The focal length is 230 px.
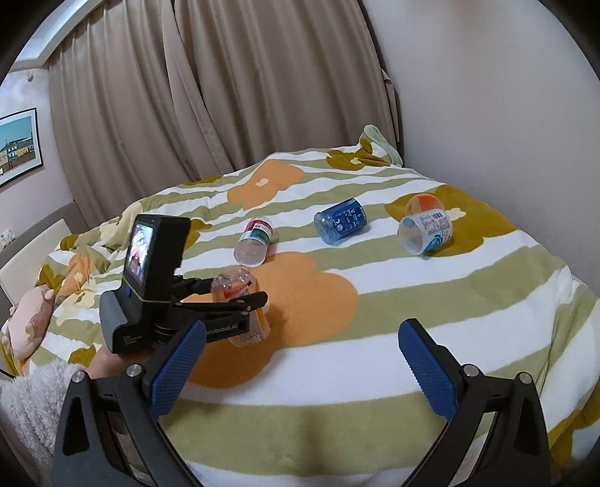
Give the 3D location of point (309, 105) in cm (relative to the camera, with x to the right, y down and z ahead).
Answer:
(4.3, -73.9, 97.0)

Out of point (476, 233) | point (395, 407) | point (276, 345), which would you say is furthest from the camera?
point (476, 233)

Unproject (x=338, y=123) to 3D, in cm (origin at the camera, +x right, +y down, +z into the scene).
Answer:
(19.5, -67.3, 103.6)

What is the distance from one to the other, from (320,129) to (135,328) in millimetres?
1162

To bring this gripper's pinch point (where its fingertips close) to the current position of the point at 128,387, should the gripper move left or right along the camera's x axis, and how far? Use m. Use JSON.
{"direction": "left", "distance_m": 0.062}

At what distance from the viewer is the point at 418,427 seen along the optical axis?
0.126 metres

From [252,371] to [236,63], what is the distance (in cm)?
126.5

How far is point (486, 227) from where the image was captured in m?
0.300

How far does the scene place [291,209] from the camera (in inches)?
23.02

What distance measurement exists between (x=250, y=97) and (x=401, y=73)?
73.9cm

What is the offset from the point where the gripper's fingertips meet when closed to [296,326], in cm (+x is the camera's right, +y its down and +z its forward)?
(-0.6, 4.8, 13.0)

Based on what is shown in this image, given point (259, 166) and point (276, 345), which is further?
point (259, 166)

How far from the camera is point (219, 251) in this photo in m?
0.490

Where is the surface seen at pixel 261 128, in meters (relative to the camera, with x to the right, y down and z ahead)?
(-0.200, -0.635, 1.020)

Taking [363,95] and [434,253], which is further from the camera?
[363,95]

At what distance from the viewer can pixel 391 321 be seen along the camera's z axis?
0.758ft

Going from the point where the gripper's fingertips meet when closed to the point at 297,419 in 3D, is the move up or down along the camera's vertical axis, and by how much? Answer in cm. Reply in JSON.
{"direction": "down", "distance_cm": 10.4}

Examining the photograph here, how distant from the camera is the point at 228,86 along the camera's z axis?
897 millimetres

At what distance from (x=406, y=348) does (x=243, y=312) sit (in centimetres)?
14.4

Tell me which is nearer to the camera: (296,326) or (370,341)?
(370,341)

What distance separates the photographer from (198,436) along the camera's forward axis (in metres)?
0.148

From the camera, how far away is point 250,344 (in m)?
0.245

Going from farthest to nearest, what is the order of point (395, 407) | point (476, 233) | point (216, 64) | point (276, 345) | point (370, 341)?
1. point (216, 64)
2. point (476, 233)
3. point (276, 345)
4. point (370, 341)
5. point (395, 407)

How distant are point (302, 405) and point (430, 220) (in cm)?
28.9

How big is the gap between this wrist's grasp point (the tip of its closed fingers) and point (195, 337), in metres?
0.061

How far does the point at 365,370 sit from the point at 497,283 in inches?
8.17

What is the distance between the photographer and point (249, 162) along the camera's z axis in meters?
1.128
